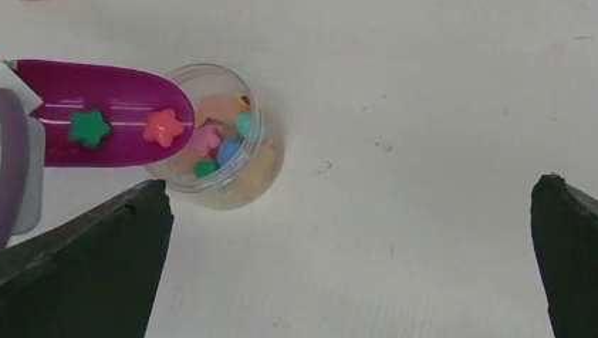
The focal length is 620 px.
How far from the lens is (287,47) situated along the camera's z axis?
46.1 centimetres

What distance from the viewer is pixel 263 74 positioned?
45.7cm

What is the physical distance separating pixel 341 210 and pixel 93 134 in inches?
6.50

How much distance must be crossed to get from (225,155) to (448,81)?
0.161 meters

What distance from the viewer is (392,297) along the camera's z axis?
37.9 centimetres

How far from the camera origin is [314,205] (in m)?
0.412

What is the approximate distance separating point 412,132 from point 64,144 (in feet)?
0.709

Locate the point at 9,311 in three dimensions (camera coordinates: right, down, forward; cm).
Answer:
(-3.8, 1.8, 8.5)

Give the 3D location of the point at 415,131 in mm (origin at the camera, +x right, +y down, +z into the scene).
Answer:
(80, -26, 412)

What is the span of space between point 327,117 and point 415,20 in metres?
0.098

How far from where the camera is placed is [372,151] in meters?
0.415

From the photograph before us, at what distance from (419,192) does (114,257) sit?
0.985ft

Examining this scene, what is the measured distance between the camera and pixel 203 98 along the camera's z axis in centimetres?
42.3

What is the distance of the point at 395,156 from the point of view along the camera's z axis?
16.10 inches

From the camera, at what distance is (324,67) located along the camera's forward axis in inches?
17.60

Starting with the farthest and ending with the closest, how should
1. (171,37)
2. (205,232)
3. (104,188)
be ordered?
(171,37) > (104,188) > (205,232)

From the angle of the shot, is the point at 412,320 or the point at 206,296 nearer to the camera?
the point at 412,320

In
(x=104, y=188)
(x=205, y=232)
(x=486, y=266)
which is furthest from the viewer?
(x=104, y=188)

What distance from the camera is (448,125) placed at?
1.336 ft

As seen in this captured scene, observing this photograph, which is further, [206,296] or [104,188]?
[104,188]

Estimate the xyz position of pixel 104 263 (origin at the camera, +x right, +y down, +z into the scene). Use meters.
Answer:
(-0.034, 0.017, 0.114)

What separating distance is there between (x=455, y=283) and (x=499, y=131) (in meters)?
0.104

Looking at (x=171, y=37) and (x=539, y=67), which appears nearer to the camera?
(x=539, y=67)
